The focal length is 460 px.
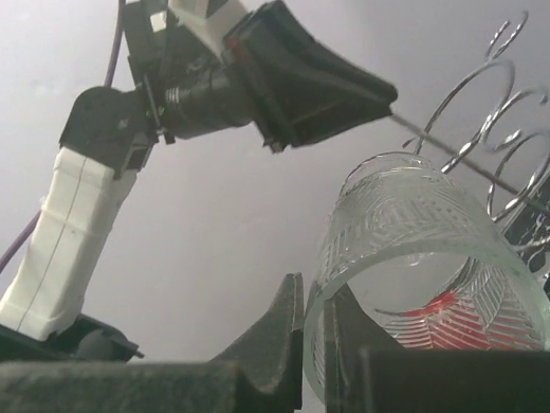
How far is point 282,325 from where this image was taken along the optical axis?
96mm

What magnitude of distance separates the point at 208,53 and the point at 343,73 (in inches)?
4.70

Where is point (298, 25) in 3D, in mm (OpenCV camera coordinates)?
(20, -141, 366)

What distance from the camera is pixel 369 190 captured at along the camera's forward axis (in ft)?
0.48

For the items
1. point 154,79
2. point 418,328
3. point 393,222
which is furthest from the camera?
point 154,79

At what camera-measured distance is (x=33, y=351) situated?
17.15 inches

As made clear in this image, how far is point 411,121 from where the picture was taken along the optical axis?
2.501ft

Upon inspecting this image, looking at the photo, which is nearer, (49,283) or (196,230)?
(49,283)

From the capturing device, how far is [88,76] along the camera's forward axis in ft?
2.56

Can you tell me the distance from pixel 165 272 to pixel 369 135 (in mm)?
416

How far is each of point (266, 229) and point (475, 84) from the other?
1.419 ft

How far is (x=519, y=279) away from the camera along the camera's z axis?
0.11 meters

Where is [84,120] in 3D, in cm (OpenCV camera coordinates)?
(-16.4, -7.4, 42.0)

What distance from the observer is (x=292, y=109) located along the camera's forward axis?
362 mm

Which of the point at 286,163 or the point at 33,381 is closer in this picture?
the point at 33,381

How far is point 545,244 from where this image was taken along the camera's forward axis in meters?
0.55

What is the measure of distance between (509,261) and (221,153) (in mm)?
690
